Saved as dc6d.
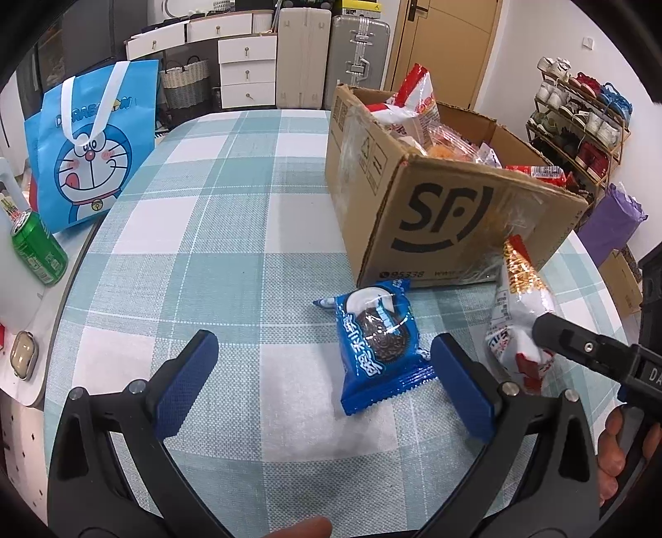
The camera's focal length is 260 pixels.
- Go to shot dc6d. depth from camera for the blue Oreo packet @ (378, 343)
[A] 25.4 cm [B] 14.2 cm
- B
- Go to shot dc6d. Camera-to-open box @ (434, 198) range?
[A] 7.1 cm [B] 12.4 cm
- B
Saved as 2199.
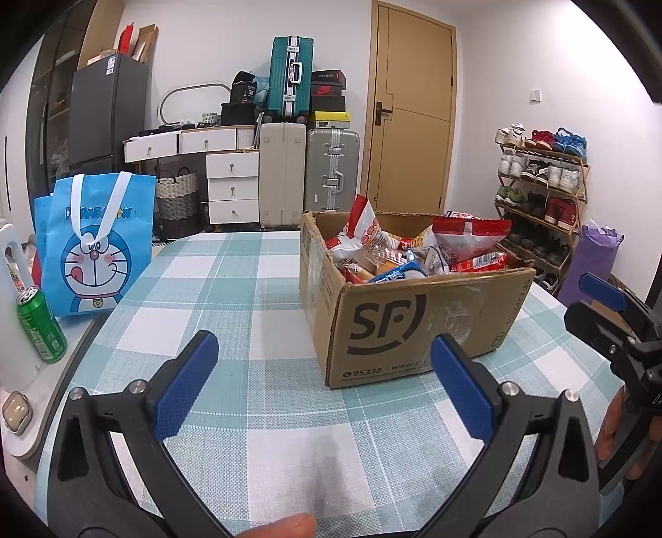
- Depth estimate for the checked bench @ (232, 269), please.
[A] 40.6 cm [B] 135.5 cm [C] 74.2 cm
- A
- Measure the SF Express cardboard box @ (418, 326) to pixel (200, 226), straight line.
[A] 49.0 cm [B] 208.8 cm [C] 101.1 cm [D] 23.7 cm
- B
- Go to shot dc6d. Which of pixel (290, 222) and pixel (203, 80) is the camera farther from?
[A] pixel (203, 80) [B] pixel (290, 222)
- A
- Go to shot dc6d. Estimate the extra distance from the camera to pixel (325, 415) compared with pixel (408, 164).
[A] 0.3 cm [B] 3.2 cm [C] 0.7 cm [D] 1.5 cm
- B
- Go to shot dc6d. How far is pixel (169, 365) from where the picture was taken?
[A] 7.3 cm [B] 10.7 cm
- A
